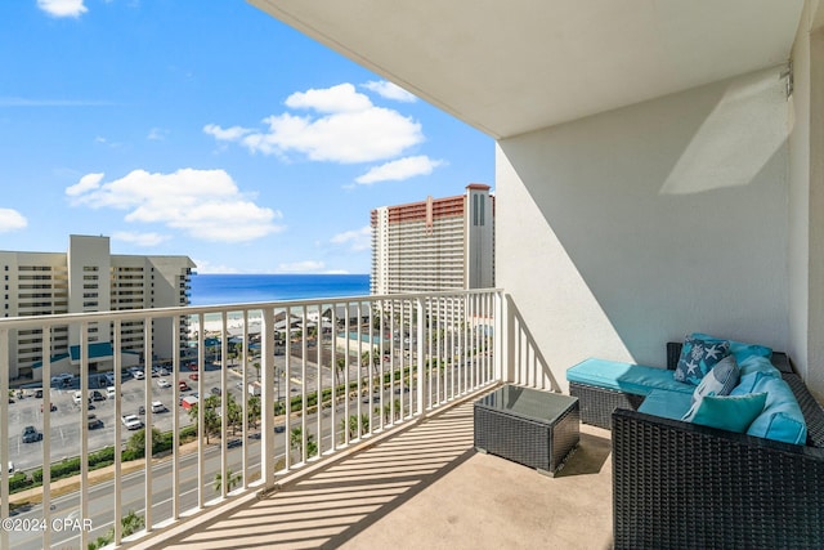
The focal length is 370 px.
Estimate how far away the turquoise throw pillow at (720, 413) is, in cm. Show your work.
Edge pixels: (684, 418), (761, 413)
Physical size: about 31.3 cm
Size in the image = sqrt((761 - 684)^2 + (418 - 413)^2) = 77 px
Depth = focal length * physical size / size in the image = 370 * 31.3 / 77 = 150.4 cm
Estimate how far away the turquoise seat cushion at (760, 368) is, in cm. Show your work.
Edge pixels: (740, 376), (781, 372)
Physical size: about 23.7 cm
Size in the image = sqrt((781 - 740)^2 + (376 - 372)^2) = 41 px
Depth = focal length * physical size / size in the image = 370 * 23.7 / 41 = 213.9 cm
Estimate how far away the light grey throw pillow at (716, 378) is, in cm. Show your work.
Edge pixels: (734, 357), (693, 402)
Physical size: about 35.0 cm
Size in the image = sqrt((734 - 693)^2 + (402 - 357)^2) = 61 px
Depth = focal length * physical size / size in the image = 370 * 35.0 / 61 = 212.3 cm
